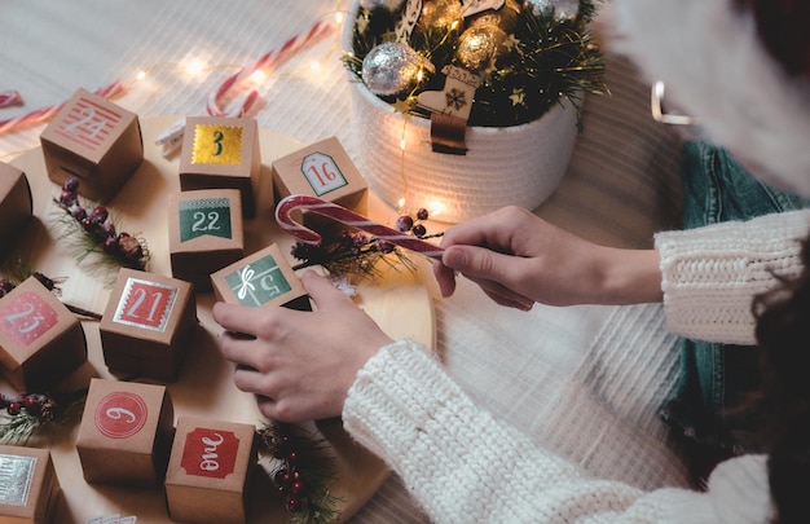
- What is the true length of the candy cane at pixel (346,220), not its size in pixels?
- Roughly 5.3 in.
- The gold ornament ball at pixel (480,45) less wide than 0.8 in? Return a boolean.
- False
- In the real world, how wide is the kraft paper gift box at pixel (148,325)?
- Roughly 2.7 in.
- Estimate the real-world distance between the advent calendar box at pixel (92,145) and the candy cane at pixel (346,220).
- Roughly 8.5 in.
